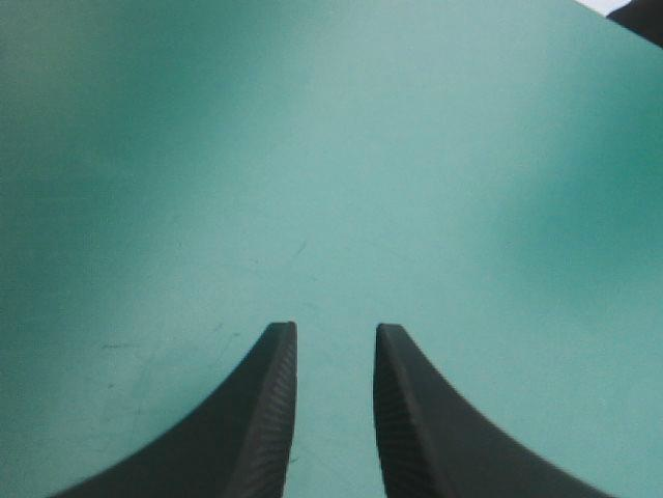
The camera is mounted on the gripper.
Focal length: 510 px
Question: What is the distance between the camera and the spot at (193, 106) (cm)?
Answer: 41.1 cm

Question: I'd like the distance from the camera to the spot at (190, 107). Measure in cm.
Answer: 40.9 cm

Question: distance from the spot at (529, 352) to the spot at (93, 43) (cm)?
Answer: 42.4 cm

